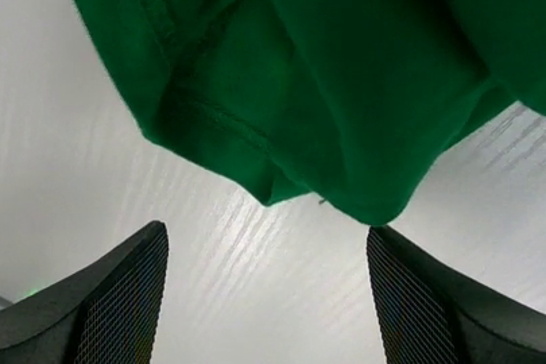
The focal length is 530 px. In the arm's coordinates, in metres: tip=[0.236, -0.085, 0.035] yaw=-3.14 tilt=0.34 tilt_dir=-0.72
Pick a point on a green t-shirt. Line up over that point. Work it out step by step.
Green t-shirt: pixel (310, 15)
Spot straight below the gripper: (279, 202)
Gap right in the picture ≈ 0.012 m
Gap up in the picture ≈ 0.069 m
Picture right, in the arm's axes = (cos(yaw), sin(yaw)) = (cos(-3.14), sin(-3.14)) = (-1.000, -0.002)
Picture up, in the arm's axes = (-sin(yaw), cos(yaw)) = (0.002, -1.000)
Move = gap right * picture right + gap up * picture up = 0.012 * (-1.000, -0.002) + 0.069 * (0.002, -1.000) = (-0.012, -0.069) m
Goal = tip + move = (0.236, -0.085) + (-0.012, -0.069) = (0.224, -0.154) m
Distance to move = sqrt((-0.012)^2 + (-0.069)^2) = 0.070 m
Lined up before moving (within 0.02 m)? 0.070 >= 0.02, so no
